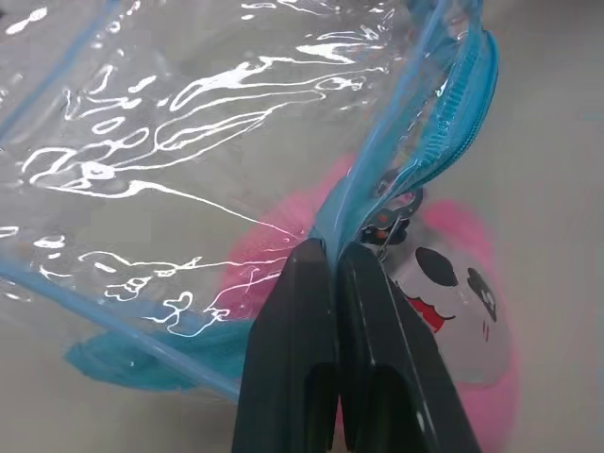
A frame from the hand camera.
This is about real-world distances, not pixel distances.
Question: How distant is the spot at pixel (x=328, y=415) from the spot at pixel (x=444, y=149)?
Answer: 3.2 inches

Question: Depth of the spot at pixel (x=345, y=321) from the viewer?
Answer: 2.7 inches

Question: Distance of the spot at pixel (x=443, y=161) from the lens?
Answer: 4.5 inches

Question: depth of the spot at pixel (x=268, y=304)
Answer: 2.7 inches

